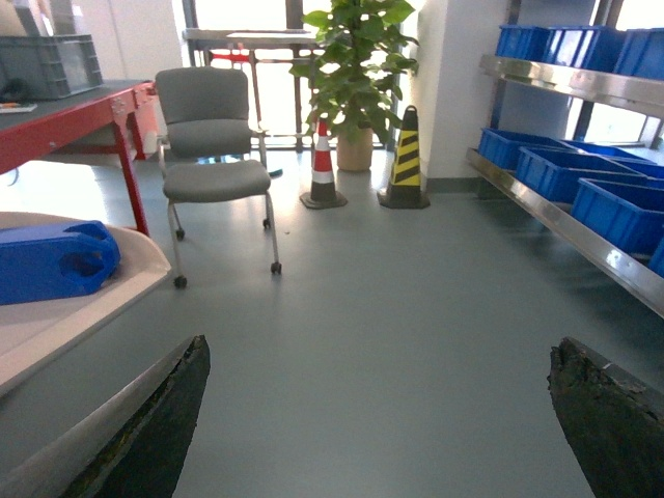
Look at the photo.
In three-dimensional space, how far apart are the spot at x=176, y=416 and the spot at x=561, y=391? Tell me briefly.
approx 8.2 centimetres
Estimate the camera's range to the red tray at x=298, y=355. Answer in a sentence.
I don't see the red tray anywhere in the frame.
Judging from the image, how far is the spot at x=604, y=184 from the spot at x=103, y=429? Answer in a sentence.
The distance is about 206.7 centimetres.
